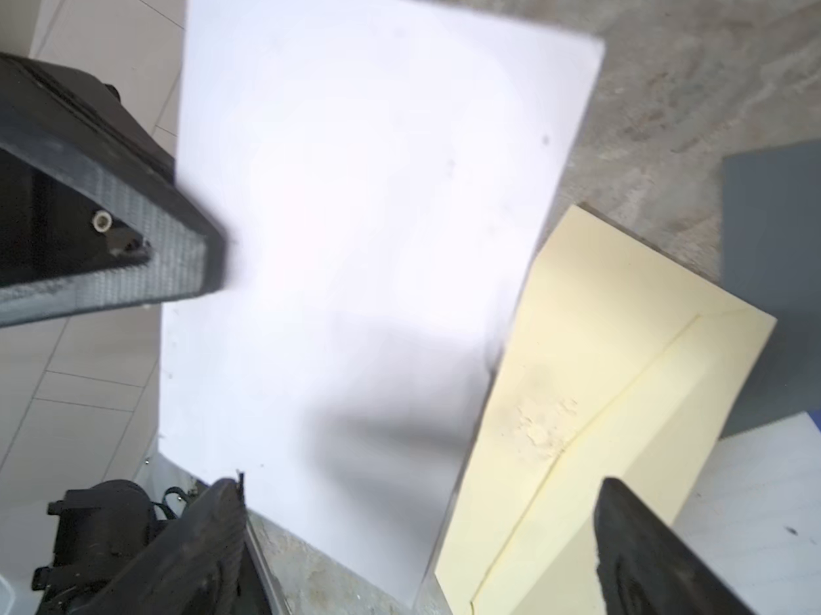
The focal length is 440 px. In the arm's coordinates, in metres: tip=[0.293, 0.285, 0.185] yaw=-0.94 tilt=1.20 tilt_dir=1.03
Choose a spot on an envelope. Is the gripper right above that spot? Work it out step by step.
Envelope: at (634, 348)
Where the gripper would land: (424, 506)
Gap right in the picture ≈ 0.007 m
Gap up in the picture ≈ 0.074 m
Picture right, in the arm's axes = (cos(yaw), sin(yaw)) = (cos(-0.94), sin(-0.94)) = (0.590, -0.808)
Picture up, in the arm's axes = (-sin(yaw), cos(yaw)) = (0.808, 0.590)
Move = gap right × picture right + gap up × picture up = 0.007 × (0.590, -0.808) + 0.074 × (0.808, 0.590) = (0.064, 0.038) m
New position = tip + move = (0.293, 0.285) + (0.064, 0.038) = (0.357, 0.323) m
Length of the move = √(0.064² + 0.038²) = 0.074 m
Lined up (within 0.02 m)? 0.074 ≥ 0.02, so no
